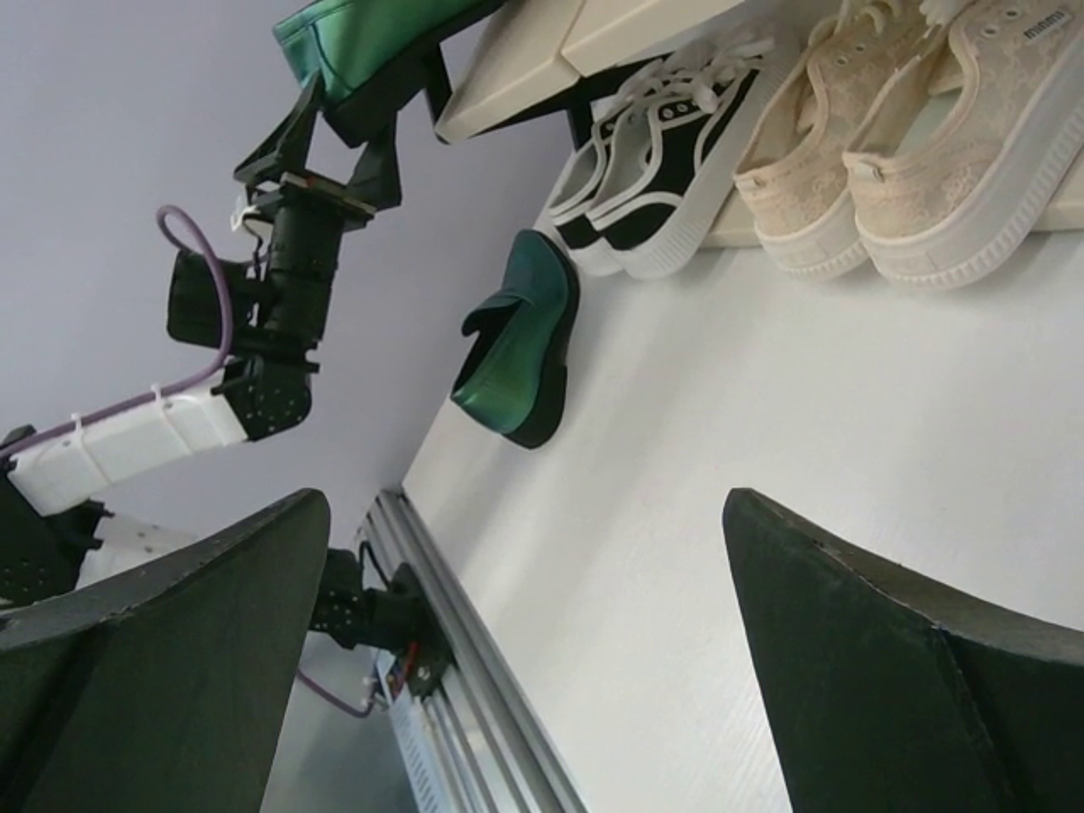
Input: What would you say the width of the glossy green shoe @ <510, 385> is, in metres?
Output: Roughly 0.121 metres.
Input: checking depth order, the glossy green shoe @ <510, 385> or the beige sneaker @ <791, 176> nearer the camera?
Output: The beige sneaker.
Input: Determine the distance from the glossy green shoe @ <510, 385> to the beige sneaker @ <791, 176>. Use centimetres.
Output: Roughly 35.4 centimetres.
